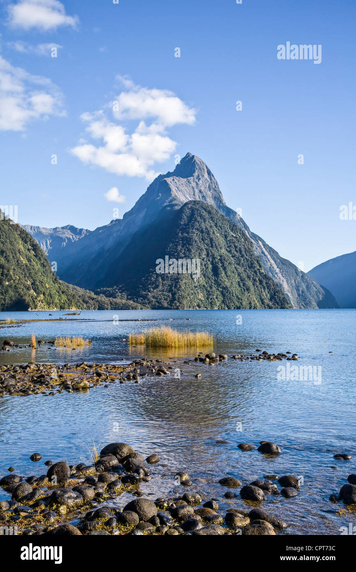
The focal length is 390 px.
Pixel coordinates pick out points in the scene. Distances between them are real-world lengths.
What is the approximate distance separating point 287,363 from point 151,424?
2470 cm

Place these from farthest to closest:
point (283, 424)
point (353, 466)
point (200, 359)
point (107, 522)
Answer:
1. point (200, 359)
2. point (283, 424)
3. point (353, 466)
4. point (107, 522)

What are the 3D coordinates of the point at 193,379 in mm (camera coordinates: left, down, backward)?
(-1202, 7101, -29547)

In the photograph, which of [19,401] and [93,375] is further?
[93,375]

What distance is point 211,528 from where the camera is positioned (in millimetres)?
9180

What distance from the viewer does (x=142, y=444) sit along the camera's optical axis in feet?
51.3

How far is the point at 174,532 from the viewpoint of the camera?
9164mm

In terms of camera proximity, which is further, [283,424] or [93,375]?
[93,375]

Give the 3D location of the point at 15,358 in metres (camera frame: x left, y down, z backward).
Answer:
(17.28, 7.69, -41.25)

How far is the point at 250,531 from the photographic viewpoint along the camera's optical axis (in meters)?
9.26

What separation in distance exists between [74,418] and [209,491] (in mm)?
9984

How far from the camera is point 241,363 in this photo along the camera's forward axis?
38125 millimetres

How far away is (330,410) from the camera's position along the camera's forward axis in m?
21.5

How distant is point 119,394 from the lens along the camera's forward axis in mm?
24969

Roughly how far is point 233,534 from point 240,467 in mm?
4398

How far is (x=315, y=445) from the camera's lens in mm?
15734

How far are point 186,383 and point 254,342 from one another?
34.3 metres

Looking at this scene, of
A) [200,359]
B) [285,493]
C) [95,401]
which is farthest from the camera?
[200,359]

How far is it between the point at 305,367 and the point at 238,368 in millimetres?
6654

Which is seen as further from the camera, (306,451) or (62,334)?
(62,334)

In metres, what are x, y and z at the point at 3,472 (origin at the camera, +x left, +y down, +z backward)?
(5.78, 6.18, -12.89)
